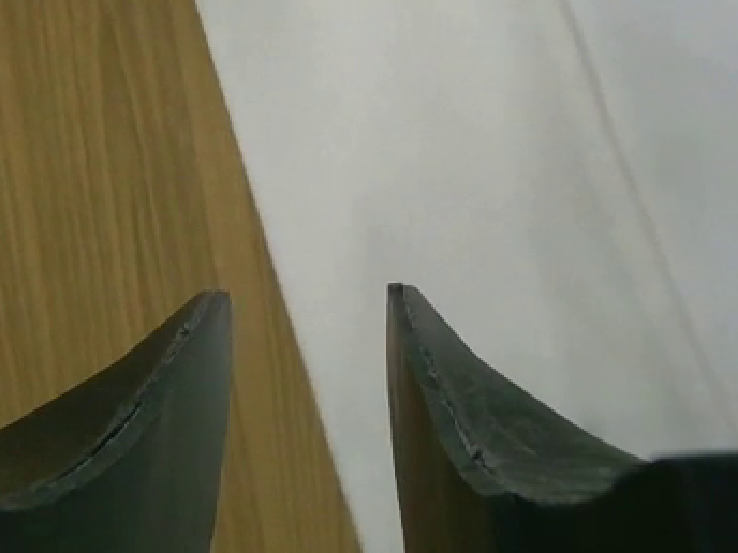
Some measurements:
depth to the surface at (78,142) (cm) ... 31
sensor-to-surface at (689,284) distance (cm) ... 22
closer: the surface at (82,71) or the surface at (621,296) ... surface at (621,296)
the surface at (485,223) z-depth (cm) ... 24
